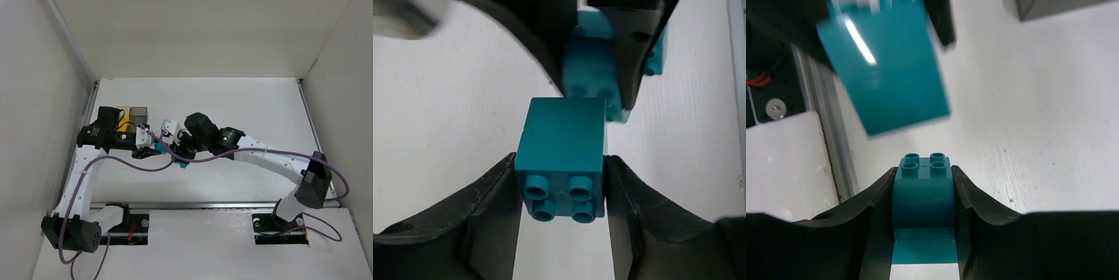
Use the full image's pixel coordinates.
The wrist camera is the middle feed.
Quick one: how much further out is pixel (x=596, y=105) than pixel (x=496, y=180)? 1.2 inches
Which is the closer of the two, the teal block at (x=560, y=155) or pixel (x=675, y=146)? the teal block at (x=560, y=155)
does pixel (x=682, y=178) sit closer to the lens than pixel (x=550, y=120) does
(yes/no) no
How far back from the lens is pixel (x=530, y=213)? 5.5 inches
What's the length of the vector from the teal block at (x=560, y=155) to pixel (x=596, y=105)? 1.1 inches
